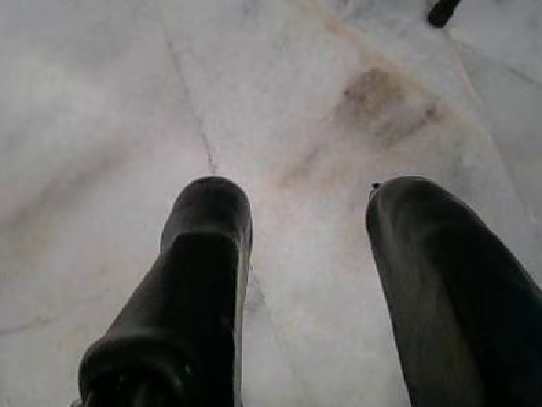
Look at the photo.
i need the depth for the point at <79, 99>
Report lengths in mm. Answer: 648
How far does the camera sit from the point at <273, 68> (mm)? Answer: 670
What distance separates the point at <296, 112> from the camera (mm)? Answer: 667
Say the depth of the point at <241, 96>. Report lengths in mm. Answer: 664
